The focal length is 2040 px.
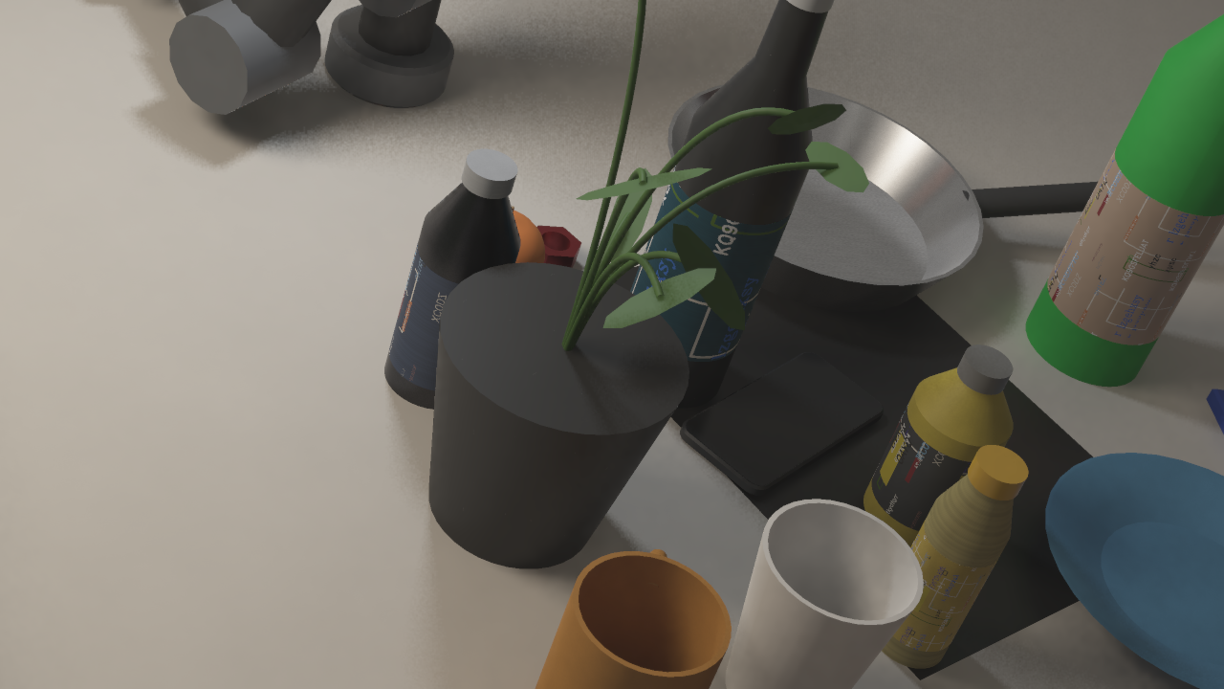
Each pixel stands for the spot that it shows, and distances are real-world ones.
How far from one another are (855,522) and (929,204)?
1.582 ft

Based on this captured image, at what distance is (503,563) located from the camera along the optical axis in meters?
1.151

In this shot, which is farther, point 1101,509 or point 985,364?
point 1101,509

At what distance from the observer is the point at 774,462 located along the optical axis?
1272 mm

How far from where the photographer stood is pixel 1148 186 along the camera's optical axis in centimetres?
135.1

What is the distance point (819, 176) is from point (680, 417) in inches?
12.93

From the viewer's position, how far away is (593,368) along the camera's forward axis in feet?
3.623

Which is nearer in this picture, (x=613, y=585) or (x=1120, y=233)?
(x=613, y=585)

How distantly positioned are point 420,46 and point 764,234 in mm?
366

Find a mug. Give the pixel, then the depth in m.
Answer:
(638, 627), 1.062 m

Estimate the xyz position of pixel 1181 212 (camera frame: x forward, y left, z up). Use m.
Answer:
(1.351, -0.377, 0.087)

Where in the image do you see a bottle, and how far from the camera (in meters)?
(448, 260), 1.168 meters

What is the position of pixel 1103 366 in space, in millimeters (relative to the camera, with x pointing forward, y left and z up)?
(1435, -346, -15)

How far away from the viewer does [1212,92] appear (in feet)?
4.276

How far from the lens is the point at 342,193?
4.514 feet

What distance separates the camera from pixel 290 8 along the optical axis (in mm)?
1336

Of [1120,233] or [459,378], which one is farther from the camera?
[1120,233]

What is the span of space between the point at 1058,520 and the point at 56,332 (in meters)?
0.626

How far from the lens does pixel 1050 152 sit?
168.2cm
